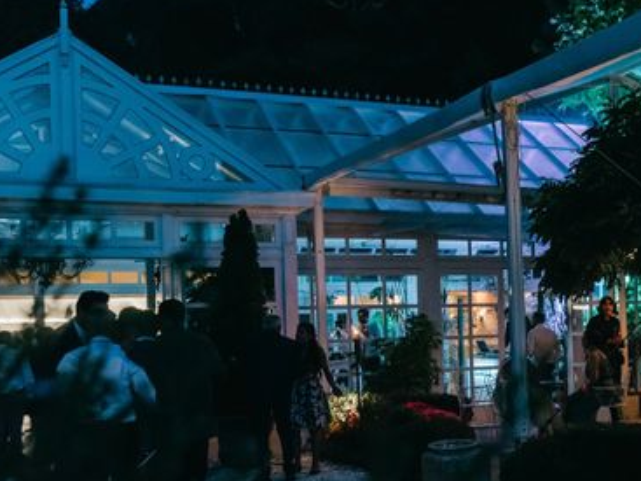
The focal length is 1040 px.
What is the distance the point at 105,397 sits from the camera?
167 centimetres

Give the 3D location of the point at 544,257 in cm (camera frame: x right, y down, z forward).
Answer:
(170, 13, 782)

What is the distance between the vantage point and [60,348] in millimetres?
1837

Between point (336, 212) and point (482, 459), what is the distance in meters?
12.3

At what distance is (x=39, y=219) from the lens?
1723 mm

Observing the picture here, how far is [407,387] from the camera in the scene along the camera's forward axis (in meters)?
11.9

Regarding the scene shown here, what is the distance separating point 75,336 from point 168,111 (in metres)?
9.96

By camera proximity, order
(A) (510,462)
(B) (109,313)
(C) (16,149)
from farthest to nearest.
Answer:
(C) (16,149) → (A) (510,462) → (B) (109,313)

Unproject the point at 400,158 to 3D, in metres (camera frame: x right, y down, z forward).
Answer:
(1.15, -1.17, 14.78)

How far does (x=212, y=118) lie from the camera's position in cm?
1509

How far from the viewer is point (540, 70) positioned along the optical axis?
7817 mm

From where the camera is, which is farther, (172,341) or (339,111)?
(339,111)

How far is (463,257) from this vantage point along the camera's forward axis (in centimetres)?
1554

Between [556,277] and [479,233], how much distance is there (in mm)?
7621

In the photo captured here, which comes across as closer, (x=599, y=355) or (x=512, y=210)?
(x=512, y=210)

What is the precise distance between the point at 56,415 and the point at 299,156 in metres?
13.4

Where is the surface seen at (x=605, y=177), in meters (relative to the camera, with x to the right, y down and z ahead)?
(2.06, -0.46, 7.42)

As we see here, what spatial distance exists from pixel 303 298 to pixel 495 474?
5.69 metres

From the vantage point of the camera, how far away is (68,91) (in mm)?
11252

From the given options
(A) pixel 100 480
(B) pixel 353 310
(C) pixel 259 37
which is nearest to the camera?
(A) pixel 100 480

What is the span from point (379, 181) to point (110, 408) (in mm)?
11033

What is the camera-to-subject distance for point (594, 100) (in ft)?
56.4

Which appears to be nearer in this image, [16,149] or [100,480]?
[100,480]
